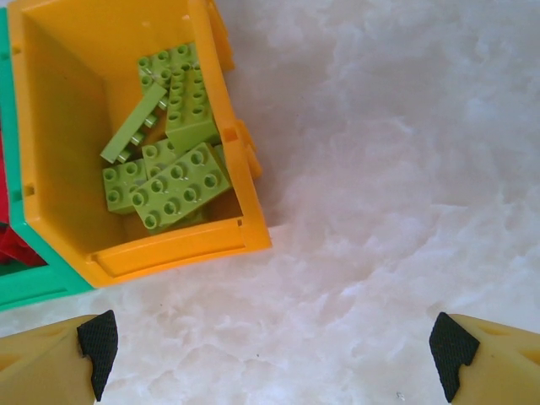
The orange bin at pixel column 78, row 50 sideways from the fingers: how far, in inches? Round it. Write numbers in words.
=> Five inches to the left.
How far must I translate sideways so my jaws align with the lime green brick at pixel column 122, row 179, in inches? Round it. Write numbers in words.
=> Four inches to the left.
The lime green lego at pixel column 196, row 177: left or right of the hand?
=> Left.
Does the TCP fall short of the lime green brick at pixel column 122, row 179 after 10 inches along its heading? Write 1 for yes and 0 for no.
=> 0
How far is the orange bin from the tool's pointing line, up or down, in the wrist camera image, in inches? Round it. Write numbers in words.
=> Three inches up.
